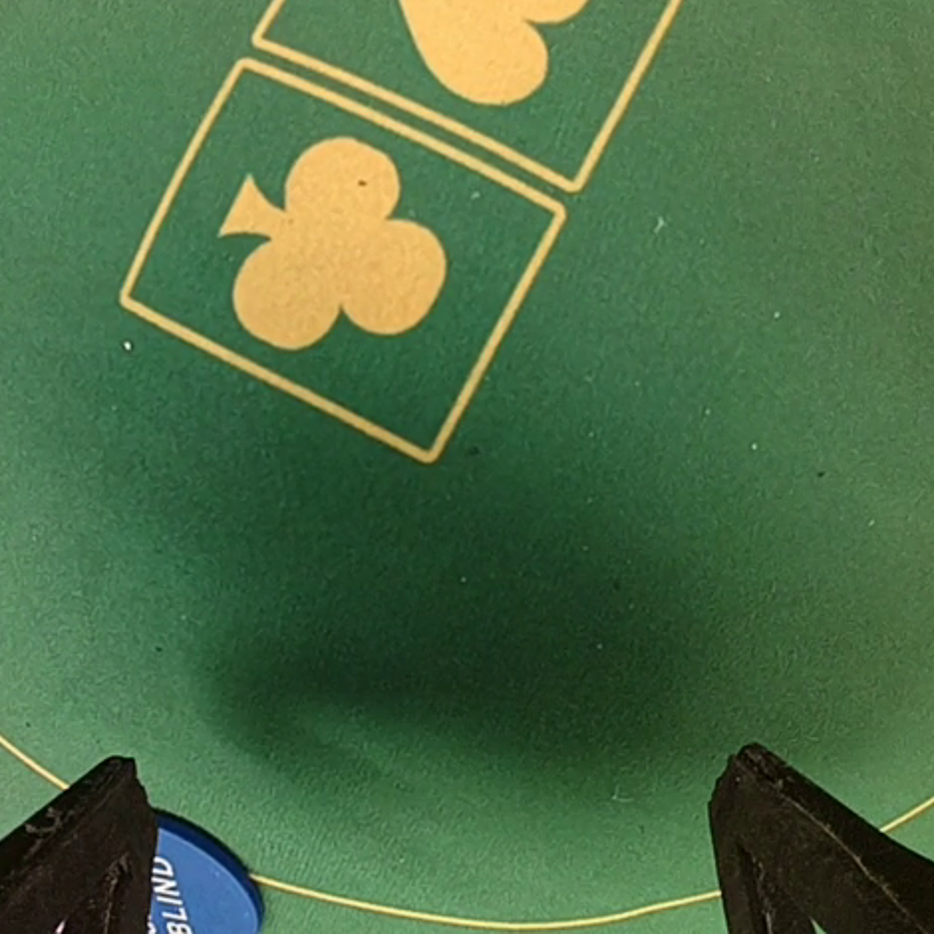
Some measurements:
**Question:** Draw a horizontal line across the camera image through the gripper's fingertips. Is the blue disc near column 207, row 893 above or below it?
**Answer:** below

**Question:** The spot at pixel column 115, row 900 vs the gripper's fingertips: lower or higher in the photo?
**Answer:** lower

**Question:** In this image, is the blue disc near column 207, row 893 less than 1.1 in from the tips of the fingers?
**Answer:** no

